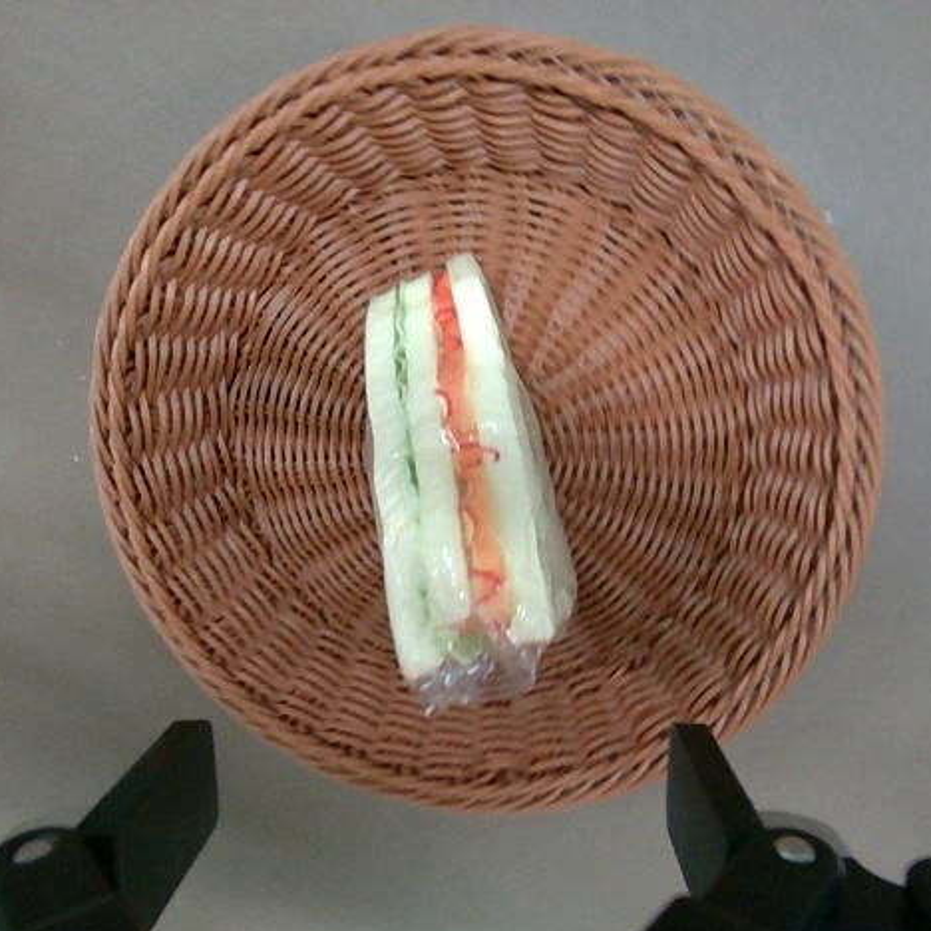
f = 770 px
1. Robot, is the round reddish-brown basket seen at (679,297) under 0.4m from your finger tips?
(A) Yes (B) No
(A) Yes
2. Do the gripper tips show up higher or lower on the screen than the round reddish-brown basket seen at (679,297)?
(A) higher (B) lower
(B) lower
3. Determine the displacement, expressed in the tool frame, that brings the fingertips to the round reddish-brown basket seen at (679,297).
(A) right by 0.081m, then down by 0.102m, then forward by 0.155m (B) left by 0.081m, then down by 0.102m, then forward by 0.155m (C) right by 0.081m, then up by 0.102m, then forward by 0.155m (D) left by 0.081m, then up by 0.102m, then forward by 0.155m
(C) right by 0.081m, then up by 0.102m, then forward by 0.155m
